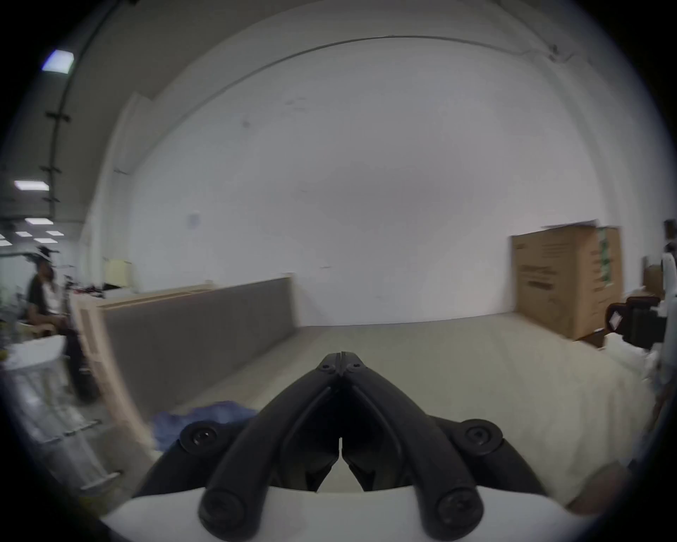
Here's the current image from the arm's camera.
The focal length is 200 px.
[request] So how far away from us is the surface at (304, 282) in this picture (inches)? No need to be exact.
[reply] 54
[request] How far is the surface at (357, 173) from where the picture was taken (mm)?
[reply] 1229
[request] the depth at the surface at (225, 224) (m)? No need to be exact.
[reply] 1.52
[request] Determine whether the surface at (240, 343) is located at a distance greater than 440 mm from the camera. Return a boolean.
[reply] true
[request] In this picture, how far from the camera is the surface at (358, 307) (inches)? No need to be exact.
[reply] 50
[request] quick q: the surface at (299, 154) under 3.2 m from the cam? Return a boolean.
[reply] true
